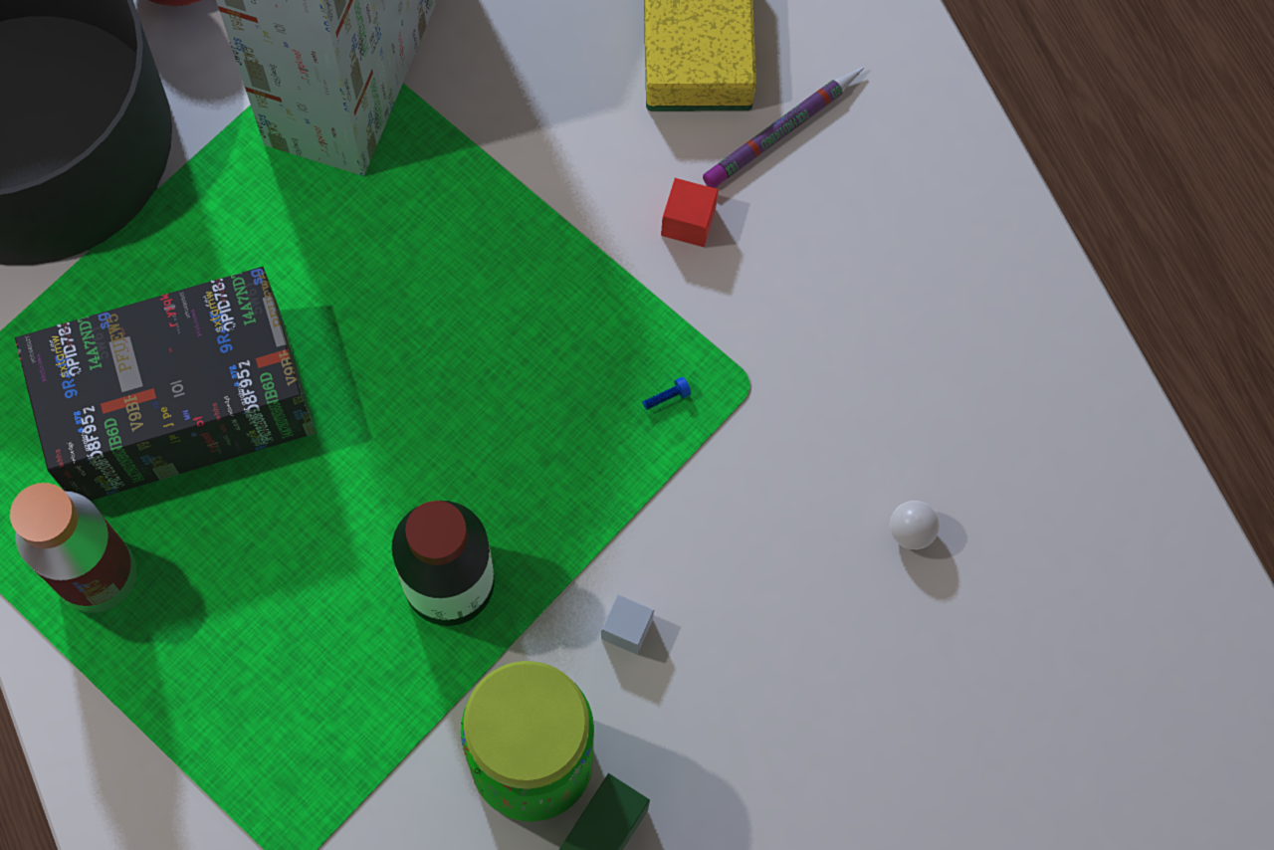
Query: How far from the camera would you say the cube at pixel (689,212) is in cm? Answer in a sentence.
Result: The distance between the lens and the cube at pixel (689,212) is 113.7 cm.
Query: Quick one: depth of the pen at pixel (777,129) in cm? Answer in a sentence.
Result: Looking through the camera, the pen at pixel (777,129) is about 117.4 cm away.
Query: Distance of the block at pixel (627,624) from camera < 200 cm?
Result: Yes
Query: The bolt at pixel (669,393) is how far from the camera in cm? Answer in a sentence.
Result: The bolt at pixel (669,393) has a depth from the camera of 111.8 cm.
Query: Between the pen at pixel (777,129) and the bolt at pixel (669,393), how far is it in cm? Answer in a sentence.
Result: The distance of the bolt at pixel (669,393) from the pen at pixel (777,129) is about 17.9 cm.
